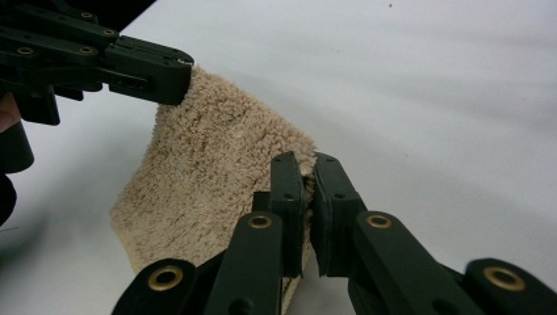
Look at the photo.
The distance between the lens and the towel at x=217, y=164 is 138 mm.
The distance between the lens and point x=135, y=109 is 296 mm.
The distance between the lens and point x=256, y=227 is 66 mm.
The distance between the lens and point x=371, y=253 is 61 mm.
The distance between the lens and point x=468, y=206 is 135 mm.
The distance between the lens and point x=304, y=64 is 238 mm.
